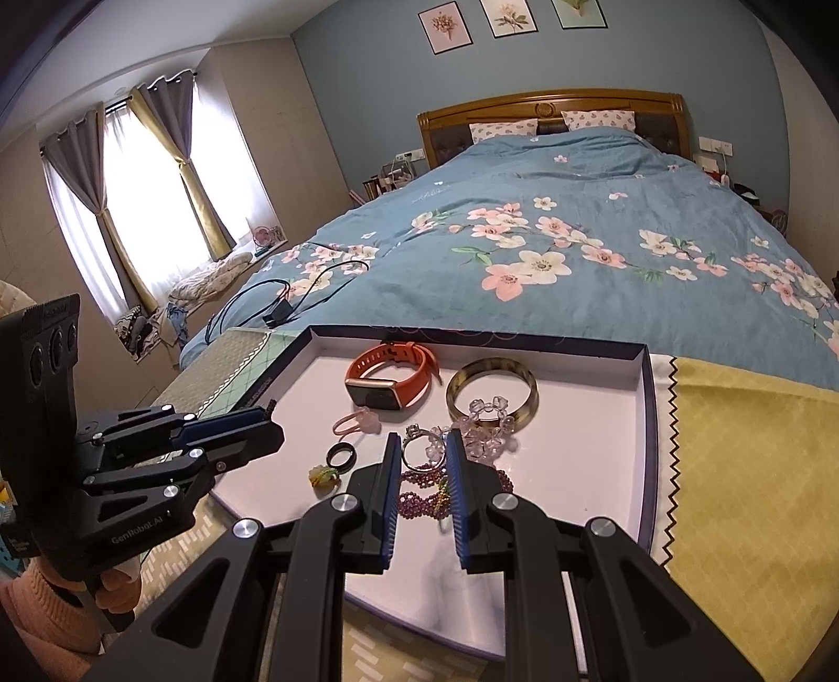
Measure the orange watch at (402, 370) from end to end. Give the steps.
Physical size ≈ 7.0 cm
Endpoints: (351, 398), (432, 354)
Size in the image = √((432 − 351)² + (398 − 354)²) = 92 px
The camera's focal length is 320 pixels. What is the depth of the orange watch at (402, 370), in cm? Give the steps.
Distance from the camera = focal length × physical size ÷ size in the image = 320 × 7.0 ÷ 92 = 24.3 cm
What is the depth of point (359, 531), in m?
0.071
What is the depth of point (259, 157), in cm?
184.1
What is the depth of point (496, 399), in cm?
19.2
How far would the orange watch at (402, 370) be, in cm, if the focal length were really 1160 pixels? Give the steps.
Distance from the camera = focal length × physical size ÷ size in the image = 1160 × 7.0 ÷ 92 = 88.3 cm
